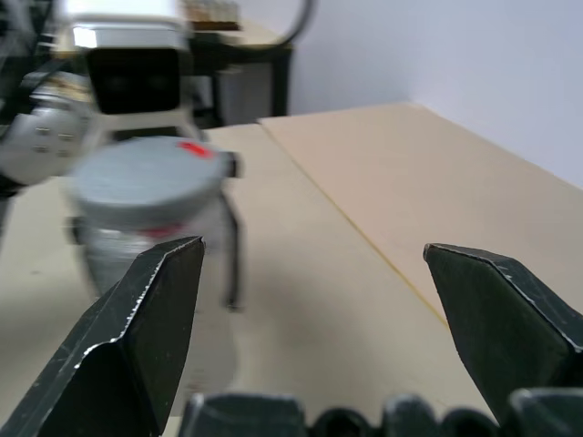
- Which is farther out, the point at (535,334) or the point at (76,29)?
- Between the point at (535,334) and the point at (76,29), the one lying at greater depth is the point at (76,29).
- Order the point at (543,372) and the point at (76,13) by distance to the camera: which is closest?
- Depth-wise, of the point at (543,372) and the point at (76,13), the nearer is the point at (543,372).
- distance camera the point at (56,140)
- The z-distance from the camera to the point at (56,140) is 0.232 meters.
- What distance is the point at (425,100) from the camera at?
- The point at (425,100) is at a depth of 0.837 meters.
- depth from camera for the point at (347,209)
- Looking through the camera, the point at (347,209) is about 0.491 meters away.
- How far is the point at (543,372) from the point at (76,13)?
- The estimated distance from the point at (76,13) to the point at (543,372) is 0.179 meters.
- The point at (347,209) is how far from the point at (535,334)?
- The distance separating the point at (535,334) and the point at (347,209) is roughly 0.432 meters.
